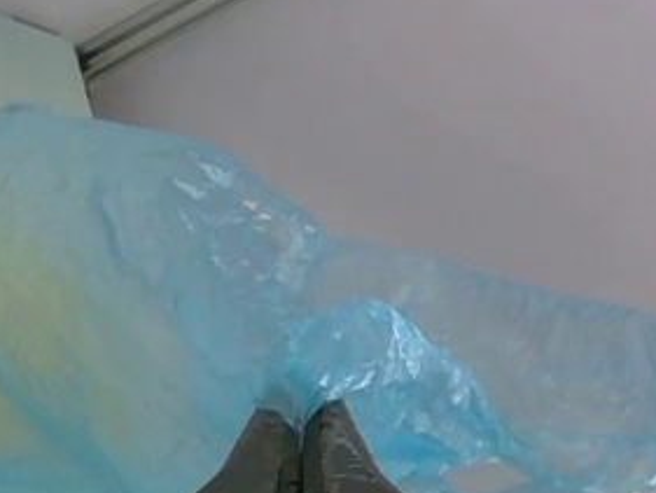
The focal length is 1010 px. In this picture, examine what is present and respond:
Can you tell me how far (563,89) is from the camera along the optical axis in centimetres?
86.5

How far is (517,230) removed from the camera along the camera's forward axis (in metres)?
0.877

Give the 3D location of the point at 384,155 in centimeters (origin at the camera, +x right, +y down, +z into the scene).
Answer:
(5.1, -8.3, 93.0)

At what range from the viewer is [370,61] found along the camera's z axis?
939mm

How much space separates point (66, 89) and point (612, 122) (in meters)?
0.506

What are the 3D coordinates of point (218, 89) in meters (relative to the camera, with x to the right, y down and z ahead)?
(-0.109, -0.154, 1.002)

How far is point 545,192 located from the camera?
34.23 inches

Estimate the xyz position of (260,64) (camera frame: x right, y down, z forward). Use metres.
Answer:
(-0.066, -0.176, 0.983)

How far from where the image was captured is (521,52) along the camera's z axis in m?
0.882

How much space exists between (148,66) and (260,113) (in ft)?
0.466

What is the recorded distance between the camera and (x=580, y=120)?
86.0 cm

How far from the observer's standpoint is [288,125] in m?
0.969

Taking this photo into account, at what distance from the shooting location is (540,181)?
871 mm

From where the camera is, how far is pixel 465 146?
89.9cm
